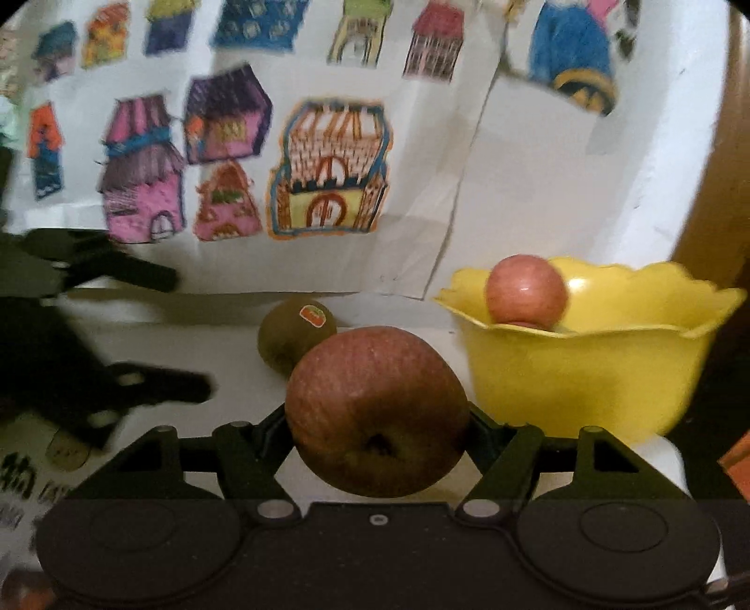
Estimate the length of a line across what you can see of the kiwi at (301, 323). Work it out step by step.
Real size ≈ 5.9 cm
Opposite edges: (263, 359), (322, 304)
Apparent size = √((322 − 263)² + (359 − 304)²) = 81 px
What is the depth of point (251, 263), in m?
0.250
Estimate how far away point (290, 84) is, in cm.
18.2
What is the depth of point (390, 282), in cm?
29.5
